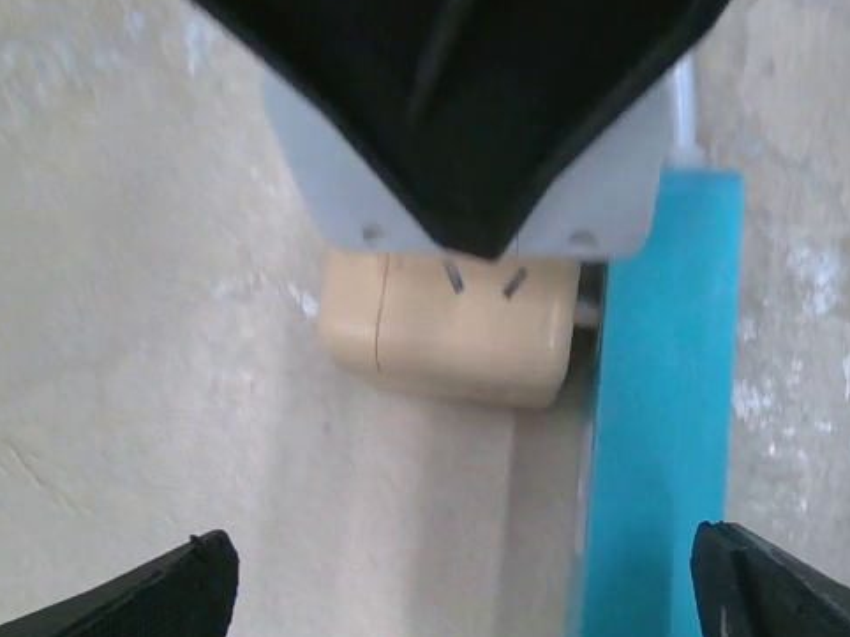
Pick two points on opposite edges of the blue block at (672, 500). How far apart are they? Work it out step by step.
Physical size ≈ 3.2 cm
Opposite edges: (583, 495), (724, 504)
Size in pixels = √((724 − 583)² + (504 − 495)²) = 141 px
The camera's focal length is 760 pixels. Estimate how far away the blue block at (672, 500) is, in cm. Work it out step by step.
Depth = focal length × physical size / size in pixels = 760 × 3.2 / 141 = 17.2 cm
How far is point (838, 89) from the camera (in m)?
0.23
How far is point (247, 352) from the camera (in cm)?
22.4
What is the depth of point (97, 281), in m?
0.23
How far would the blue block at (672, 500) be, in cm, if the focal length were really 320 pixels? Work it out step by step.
Depth = focal length × physical size / size in pixels = 320 × 3.2 / 141 = 7.3 cm
